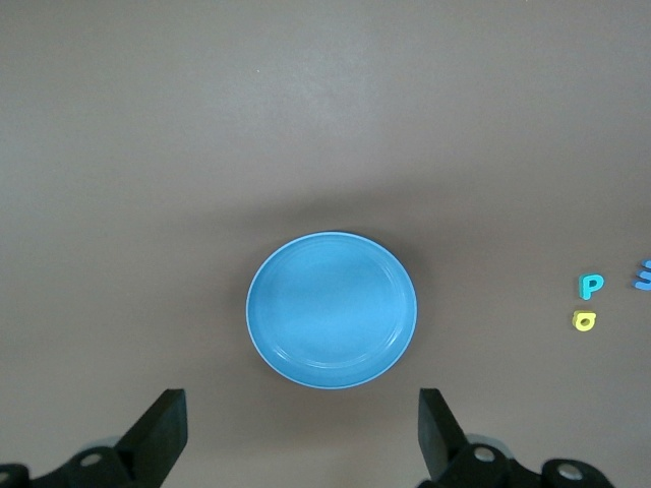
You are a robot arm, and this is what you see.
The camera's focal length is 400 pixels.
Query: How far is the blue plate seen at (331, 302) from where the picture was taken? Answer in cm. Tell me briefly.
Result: Looking through the camera, the blue plate seen at (331, 302) is about 47.2 centimeters away.
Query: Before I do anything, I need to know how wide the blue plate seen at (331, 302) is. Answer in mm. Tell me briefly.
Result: The real-world width of the blue plate seen at (331, 302) is close to 197 millimeters.
